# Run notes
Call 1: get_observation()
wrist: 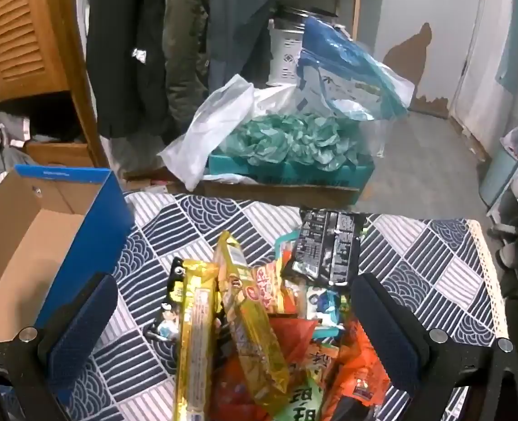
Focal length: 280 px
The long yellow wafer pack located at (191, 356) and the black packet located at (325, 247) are nineteen centimetres apart.
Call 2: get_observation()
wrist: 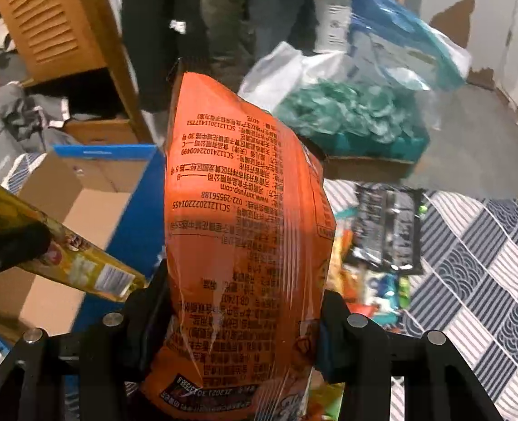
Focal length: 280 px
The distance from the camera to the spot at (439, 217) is thirty-five centimetres.
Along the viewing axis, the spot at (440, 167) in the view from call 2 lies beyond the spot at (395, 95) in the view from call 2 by forty-eight centimetres.
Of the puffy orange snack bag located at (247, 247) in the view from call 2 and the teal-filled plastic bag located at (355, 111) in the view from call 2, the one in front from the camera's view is the puffy orange snack bag.
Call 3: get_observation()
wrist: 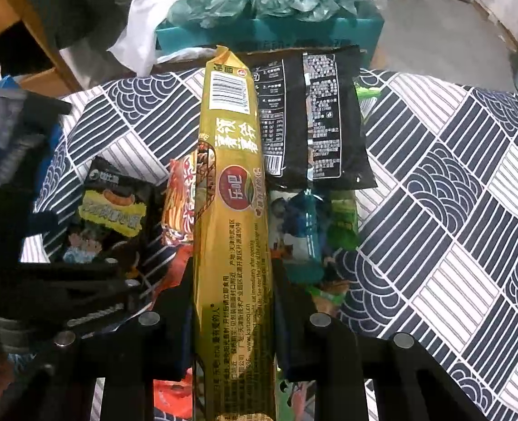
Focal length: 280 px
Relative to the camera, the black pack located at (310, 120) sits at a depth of sixteen centimetres.
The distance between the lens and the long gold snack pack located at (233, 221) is ten centimetres.
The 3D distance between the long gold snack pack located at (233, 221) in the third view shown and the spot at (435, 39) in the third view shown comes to one hundred nineteen centimetres.
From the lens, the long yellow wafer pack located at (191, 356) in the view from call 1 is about twenty-five centimetres away.
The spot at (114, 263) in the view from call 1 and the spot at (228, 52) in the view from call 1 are forty-three centimetres apart.
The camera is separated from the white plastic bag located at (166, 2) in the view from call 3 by thirty-one centimetres.
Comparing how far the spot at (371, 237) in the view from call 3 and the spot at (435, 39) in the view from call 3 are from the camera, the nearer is the spot at (371, 237) in the view from call 3.
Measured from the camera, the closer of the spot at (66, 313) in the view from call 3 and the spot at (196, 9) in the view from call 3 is the spot at (66, 313) in the view from call 3.
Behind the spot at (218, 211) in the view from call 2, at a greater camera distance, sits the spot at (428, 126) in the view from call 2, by thirty-three centimetres.
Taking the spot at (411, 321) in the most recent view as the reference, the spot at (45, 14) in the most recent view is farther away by fourteen centimetres.
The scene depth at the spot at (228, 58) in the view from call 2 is forty-seven centimetres.
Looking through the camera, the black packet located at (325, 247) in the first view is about thirty-one centimetres away.
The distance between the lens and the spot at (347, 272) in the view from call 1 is twenty-nine centimetres.
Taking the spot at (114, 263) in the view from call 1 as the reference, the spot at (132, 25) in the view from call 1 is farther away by ten centimetres.
